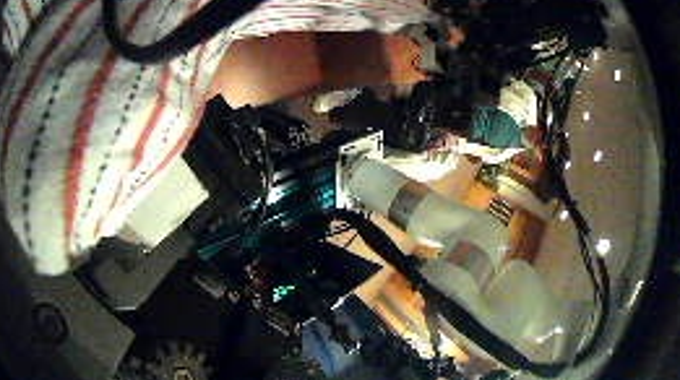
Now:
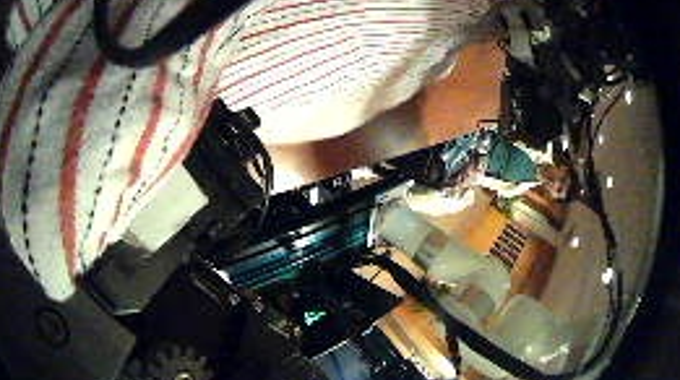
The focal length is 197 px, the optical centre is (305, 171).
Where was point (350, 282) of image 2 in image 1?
[319, 249]
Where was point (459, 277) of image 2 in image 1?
[446, 233]
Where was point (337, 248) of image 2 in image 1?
[301, 211]
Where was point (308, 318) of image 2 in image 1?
[278, 293]
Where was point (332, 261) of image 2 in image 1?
[294, 225]
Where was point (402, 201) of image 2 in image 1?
[371, 154]
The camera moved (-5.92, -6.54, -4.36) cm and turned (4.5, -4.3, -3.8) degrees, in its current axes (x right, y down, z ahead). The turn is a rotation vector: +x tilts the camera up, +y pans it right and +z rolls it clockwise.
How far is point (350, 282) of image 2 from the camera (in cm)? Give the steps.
Match in image 1: (319, 249)
Lens distortion: too large to triangulate
Estimated depth ≈ 47.2 cm
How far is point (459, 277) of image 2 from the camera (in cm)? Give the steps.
Match in image 1: (446, 233)
Lens distortion: too large to triangulate
Estimated depth ≈ 27.2 cm
